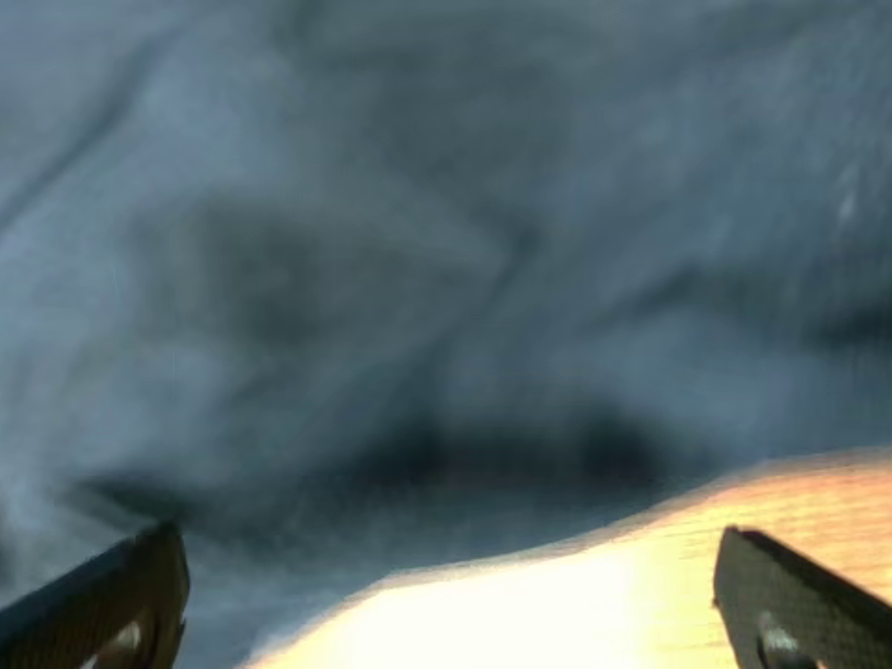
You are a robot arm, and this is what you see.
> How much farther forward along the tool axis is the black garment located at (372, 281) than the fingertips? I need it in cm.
3.5
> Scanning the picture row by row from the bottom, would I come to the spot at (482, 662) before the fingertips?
yes
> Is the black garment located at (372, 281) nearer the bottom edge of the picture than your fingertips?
no
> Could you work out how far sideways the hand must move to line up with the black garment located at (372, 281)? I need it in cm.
left by 1.7
